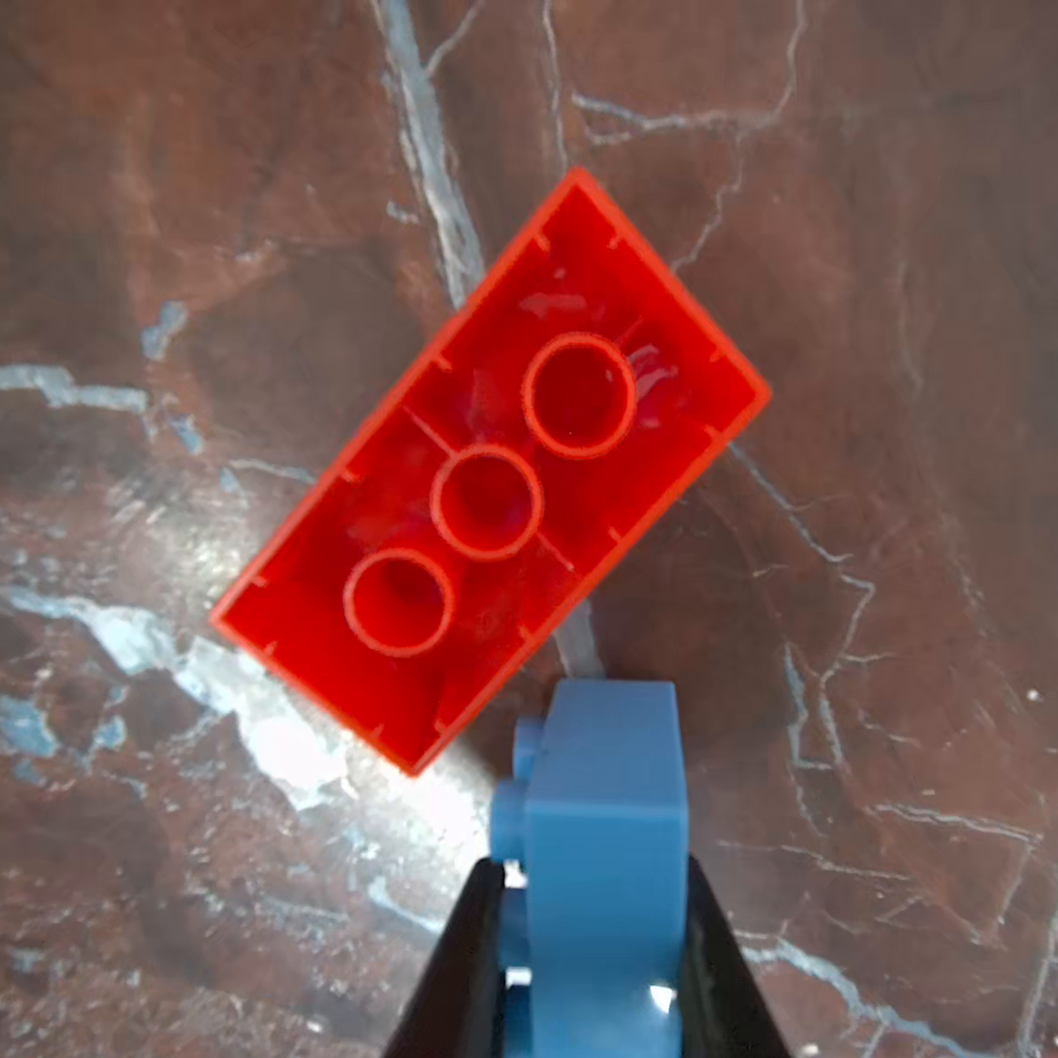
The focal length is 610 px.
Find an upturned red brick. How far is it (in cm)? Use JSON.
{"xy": [488, 474], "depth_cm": 8.1}
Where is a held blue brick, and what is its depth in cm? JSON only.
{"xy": [602, 804], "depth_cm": 7.3}
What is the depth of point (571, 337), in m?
0.069
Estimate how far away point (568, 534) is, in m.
0.082
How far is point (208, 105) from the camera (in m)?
0.080
